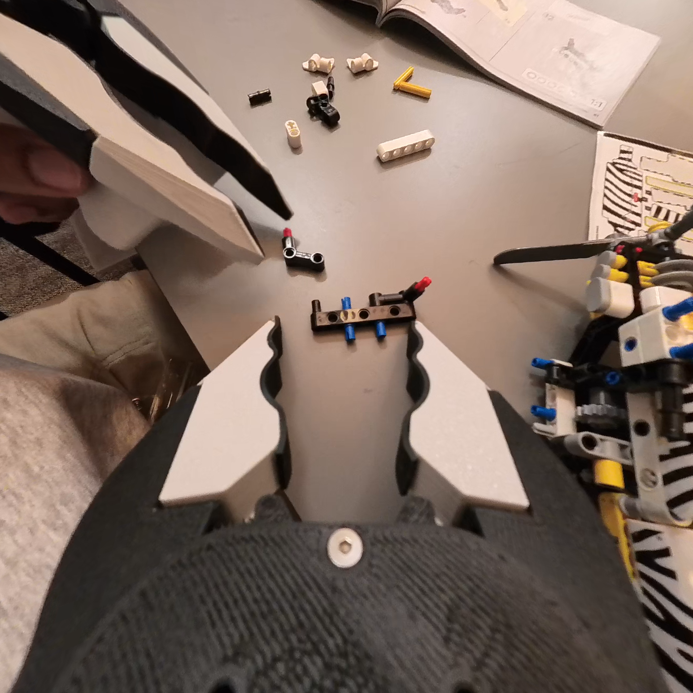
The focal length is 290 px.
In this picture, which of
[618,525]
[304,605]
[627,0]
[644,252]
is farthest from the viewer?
[627,0]

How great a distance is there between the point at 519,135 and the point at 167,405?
0.328 meters

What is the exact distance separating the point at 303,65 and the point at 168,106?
0.474ft

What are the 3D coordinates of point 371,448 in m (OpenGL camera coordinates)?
(0.012, -0.048, -0.136)

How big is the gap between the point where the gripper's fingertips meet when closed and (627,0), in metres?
0.392

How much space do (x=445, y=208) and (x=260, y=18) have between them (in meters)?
0.236

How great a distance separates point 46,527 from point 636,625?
0.182m

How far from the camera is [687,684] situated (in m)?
0.076

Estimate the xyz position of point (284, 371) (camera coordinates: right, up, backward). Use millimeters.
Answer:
(-32, -13, -148)

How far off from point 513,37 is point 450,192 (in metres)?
0.164

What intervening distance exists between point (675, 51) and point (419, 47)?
0.204 metres

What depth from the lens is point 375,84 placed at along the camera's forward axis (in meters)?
0.218

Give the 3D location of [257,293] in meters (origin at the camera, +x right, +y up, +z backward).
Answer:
(-0.050, 0.030, -0.162)

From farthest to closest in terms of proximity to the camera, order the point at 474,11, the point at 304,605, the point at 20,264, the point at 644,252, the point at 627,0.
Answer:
1. the point at 20,264
2. the point at 627,0
3. the point at 474,11
4. the point at 644,252
5. the point at 304,605

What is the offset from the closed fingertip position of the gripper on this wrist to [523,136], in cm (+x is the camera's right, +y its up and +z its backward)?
(12.3, 13.1, -4.9)

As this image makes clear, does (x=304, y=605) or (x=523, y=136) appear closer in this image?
(x=304, y=605)

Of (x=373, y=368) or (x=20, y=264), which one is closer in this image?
(x=373, y=368)

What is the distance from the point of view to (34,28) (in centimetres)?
10.9

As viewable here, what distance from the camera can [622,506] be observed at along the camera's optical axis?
0.324 ft

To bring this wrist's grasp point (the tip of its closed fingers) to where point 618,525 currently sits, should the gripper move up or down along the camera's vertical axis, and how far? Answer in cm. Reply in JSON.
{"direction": "down", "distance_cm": 7.5}

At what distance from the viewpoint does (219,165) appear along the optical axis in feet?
0.481

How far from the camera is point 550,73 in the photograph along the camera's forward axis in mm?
220

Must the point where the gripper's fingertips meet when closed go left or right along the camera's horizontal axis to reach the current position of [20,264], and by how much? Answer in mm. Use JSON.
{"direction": "left", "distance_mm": 1074}

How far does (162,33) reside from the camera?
0.233m

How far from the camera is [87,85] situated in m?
0.097

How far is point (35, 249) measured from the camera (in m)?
0.515
